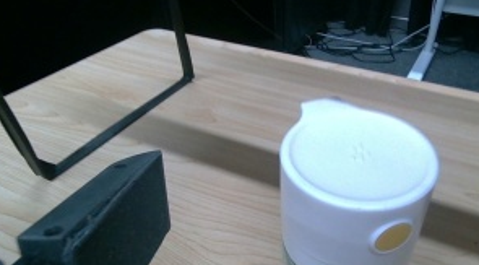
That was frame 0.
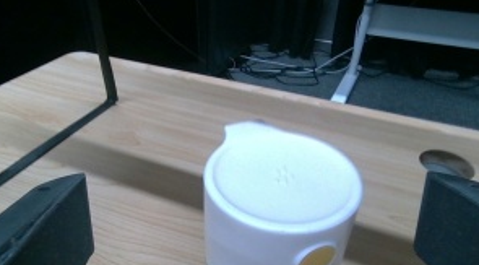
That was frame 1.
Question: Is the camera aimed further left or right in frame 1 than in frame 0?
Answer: Right.

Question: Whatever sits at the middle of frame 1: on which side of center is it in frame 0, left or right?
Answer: Right.

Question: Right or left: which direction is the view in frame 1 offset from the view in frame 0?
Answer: Right.

